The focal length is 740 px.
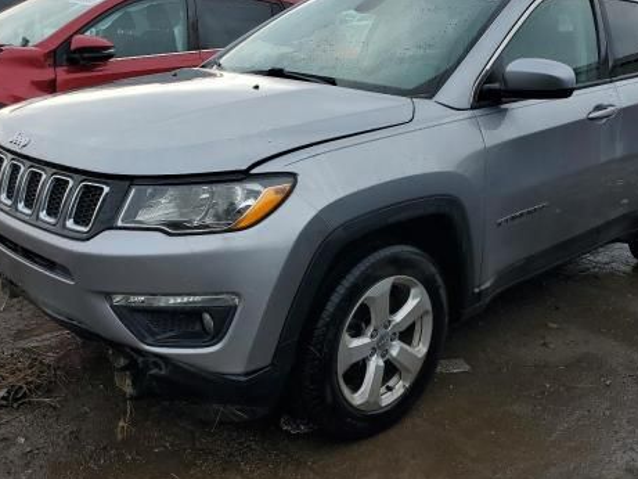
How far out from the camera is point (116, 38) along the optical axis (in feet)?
18.3

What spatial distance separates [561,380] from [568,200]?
0.86m

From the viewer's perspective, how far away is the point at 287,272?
2.34m

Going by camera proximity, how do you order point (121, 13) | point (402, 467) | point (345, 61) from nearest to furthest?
point (402, 467) → point (345, 61) → point (121, 13)

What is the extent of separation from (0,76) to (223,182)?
342cm

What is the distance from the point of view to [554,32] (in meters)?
3.50

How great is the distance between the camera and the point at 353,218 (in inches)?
97.7

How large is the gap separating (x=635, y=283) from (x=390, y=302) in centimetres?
262

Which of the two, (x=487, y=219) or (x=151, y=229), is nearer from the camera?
(x=151, y=229)

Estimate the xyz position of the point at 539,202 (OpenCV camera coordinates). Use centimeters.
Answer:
(99, -17, 330)

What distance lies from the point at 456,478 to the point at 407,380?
43cm

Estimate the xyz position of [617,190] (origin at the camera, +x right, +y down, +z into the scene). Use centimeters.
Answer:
(158, -26, 384)

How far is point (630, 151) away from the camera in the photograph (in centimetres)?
388

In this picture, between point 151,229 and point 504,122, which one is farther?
point 504,122

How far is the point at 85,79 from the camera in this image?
5329 mm

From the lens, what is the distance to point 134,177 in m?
2.34

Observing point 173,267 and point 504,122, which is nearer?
point 173,267

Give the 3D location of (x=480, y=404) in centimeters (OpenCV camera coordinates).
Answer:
(71, 73, 324)

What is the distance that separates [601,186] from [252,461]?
2.19 metres

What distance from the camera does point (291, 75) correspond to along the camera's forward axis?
3341 mm

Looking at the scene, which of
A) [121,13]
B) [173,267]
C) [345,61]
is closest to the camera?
[173,267]

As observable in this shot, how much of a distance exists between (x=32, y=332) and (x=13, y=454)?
1087 mm

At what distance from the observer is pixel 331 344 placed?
8.40 feet
